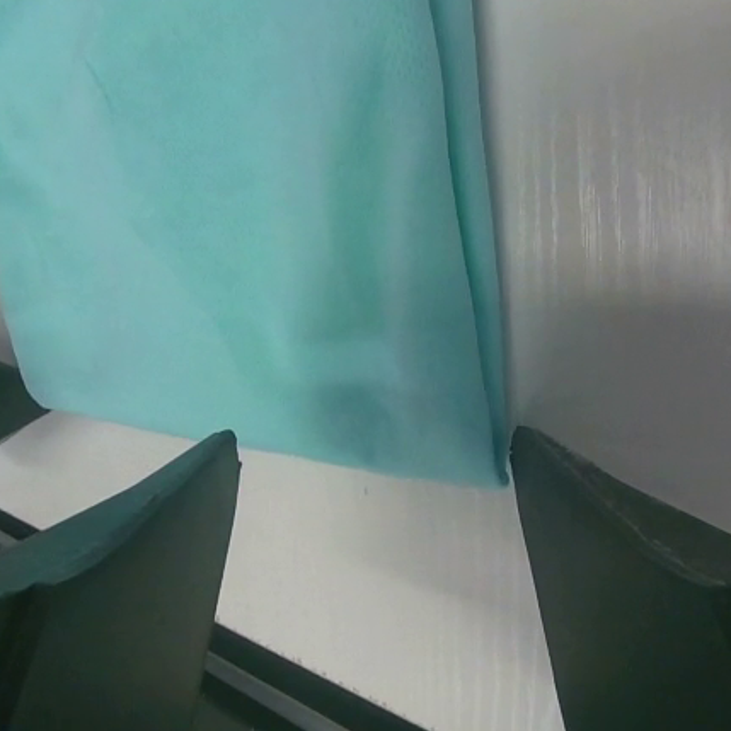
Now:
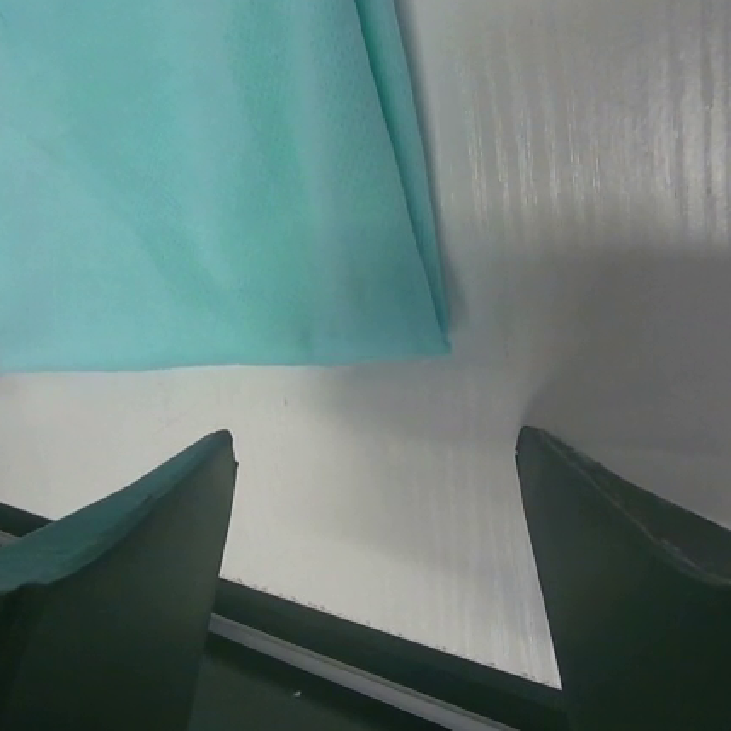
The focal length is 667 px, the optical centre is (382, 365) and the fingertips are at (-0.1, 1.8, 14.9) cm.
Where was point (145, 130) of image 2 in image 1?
[234, 224]
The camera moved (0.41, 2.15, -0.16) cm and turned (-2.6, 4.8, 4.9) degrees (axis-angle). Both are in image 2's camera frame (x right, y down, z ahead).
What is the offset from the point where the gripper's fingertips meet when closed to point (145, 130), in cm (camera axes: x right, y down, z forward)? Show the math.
Same point in image 1: (234, 224)
Lens distortion: small
Without the rotation = (234, 224) rotated by (2.6, -4.8, -4.9) degrees = (159, 204)
Shift in y = 204 - 130 = 74 px
Pixels from centre = 204 - 365 = -161 px
Depth = (focal length * move down - pixels from centre * move ahead) / shift = (667 * 2.15 - (-161) * (-0.16)) / 74 = (1434.05 - 25.76) / 74 = 1408.29 / 74 = 19.0 cm
Right of the camera = (x - centre x) * depth / focal length = (145 - 382) * 19.0 / 667 = -6.8 cm
Down from the camera = (y - centre y) * depth / focal length = (130 - 365) * 19.0 / 667 = -6.7 cm
Offset = (right, down, depth) - fingertips = (-6.8, -6.7, 19.0) - (-0.1, 1.8, 14.9) = (-6.7, -8.5, 4.1) cm
Is that point where the fingertips would close? no
